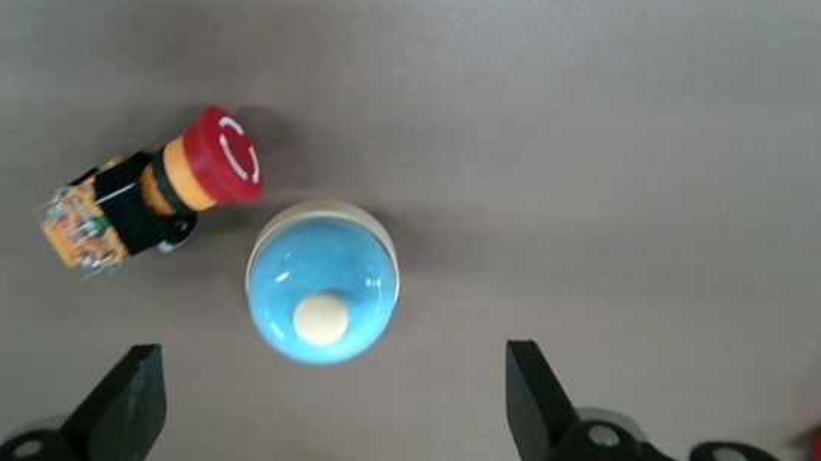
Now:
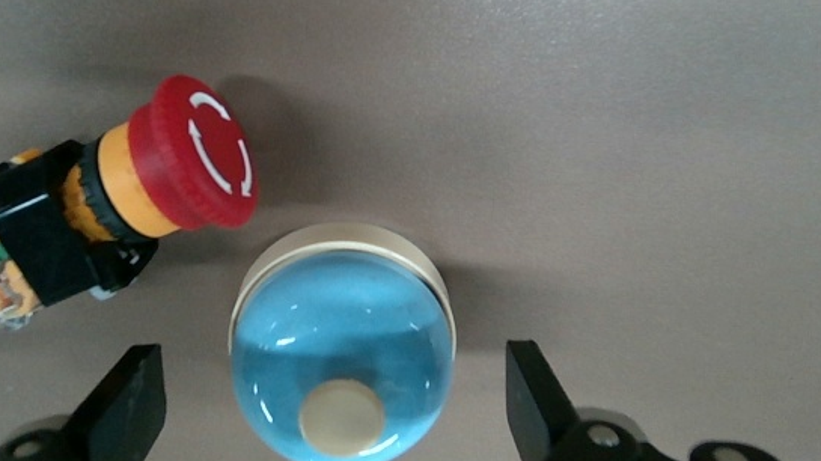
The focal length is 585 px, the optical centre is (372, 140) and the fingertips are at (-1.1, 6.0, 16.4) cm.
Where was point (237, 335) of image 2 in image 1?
[252, 274]
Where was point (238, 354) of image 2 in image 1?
[253, 286]
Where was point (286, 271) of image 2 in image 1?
[285, 232]
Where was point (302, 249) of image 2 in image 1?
[294, 216]
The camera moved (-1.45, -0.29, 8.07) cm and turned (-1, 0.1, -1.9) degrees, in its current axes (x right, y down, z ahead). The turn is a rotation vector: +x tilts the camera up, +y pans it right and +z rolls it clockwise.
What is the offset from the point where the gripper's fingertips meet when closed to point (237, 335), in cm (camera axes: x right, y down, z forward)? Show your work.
In image 1: (252, 274)
Lens distortion: small
With the camera's turn undone = (252, 274) rotated by (1, -0.1, 1.9) degrees = (247, 259)
Parallax in y = 259 − 335 = -76 px
Pixels from centre = 259 − 140 = 119 px
Depth = (focal length × move down − pixels from centre × move ahead) / parallax = (585 × (-0.29) − 119 × 8.07) / (-76) = (-169.65 − 960.33) / (-76) = -1129.98 / (-76) = 14.9 cm
Right of the camera = (x − centre x) × depth / focal length = (237 − 372) × 14.9 / 585 = -3.4 cm
Down from the camera = (y − centre y) × depth / focal length = (335 − 140) × 14.9 / 585 = 5.0 cm
Offset = (right, down, depth) − fingertips = (-3.4, 5.0, 14.9) − (-1.1, 6.0, 16.4) = (-2.3, -1.0, -1.5) cm
Between the fingers? maybe
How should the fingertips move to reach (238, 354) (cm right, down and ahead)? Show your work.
In image 1: (253, 286)
Lens distortion: small
With the camera's turn undone = (253, 286) rotated by (1, -0.1, 1.9) degrees = (248, 271)
Parallax in y = 271 − 354 = -83 px
Pixels from centre = 271 − 140 = 131 px
Depth = (focal length × move down − pixels from centre × move ahead) / parallax = (585 × (-0.29) − 131 × 8.07) / (-83) = (-169.65 − 1057.17) / (-83) = -1226.82 / (-83) = 14.8 cm
Right of the camera = (x − centre x) × depth / focal length = (238 − 372) × 14.8 / 585 = -3.4 cm
Down from the camera = (y − centre y) × depth / focal length = (354 − 140) × 14.8 / 585 = 5.4 cm
Offset = (right, down, depth) − fingertips = (-3.4, 5.4, 14.8) − (-1.1, 6.0, 16.4) = (-2.3, -0.6, -1.6) cm
Between the fingers? maybe
